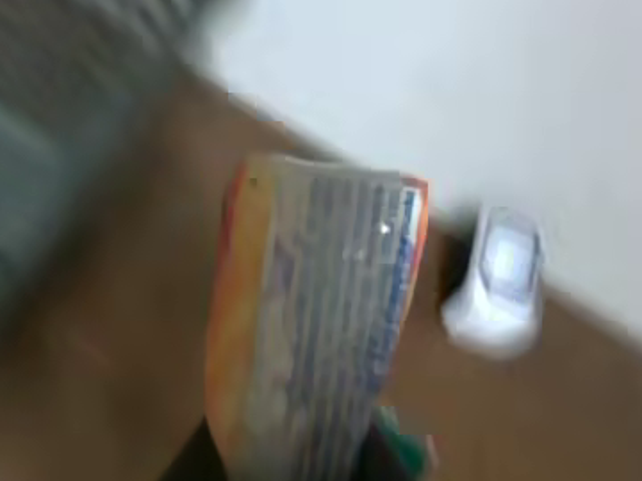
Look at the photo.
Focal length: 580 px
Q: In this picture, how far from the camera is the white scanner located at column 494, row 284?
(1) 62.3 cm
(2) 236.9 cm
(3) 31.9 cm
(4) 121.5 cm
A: (1) 62.3 cm
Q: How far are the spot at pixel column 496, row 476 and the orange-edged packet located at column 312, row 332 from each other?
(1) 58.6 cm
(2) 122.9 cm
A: (1) 58.6 cm
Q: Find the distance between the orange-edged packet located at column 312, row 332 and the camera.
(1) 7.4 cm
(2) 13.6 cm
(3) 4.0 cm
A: (1) 7.4 cm
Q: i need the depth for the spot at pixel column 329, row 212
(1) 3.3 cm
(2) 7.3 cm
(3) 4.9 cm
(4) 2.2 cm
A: (2) 7.3 cm
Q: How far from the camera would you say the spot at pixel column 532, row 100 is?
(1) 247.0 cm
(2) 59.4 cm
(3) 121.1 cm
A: (2) 59.4 cm
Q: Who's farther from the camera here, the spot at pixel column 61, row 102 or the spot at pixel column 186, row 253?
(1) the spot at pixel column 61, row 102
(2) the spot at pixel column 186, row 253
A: (2) the spot at pixel column 186, row 253
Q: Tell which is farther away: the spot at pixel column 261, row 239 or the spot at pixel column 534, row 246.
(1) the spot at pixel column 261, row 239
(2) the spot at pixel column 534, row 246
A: (2) the spot at pixel column 534, row 246
